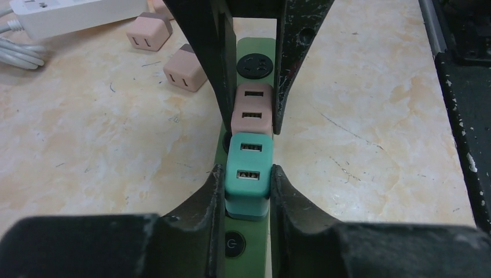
How far off are the gripper fingertips from the teal USB plug near (249, 161)? Approx. 0.013 m.
Tell me the gap between the fingertips and the white power strip near (50, 17). Approx. 0.335 m.
